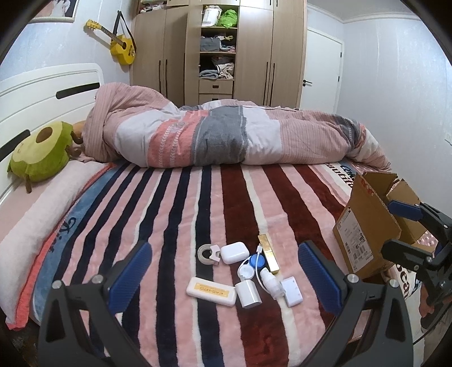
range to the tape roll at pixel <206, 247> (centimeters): 32.9
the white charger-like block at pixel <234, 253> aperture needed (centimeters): 3.8
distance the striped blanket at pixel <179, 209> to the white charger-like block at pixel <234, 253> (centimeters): 18.9
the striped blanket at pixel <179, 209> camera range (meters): 0.431
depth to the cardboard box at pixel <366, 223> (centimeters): 23.9
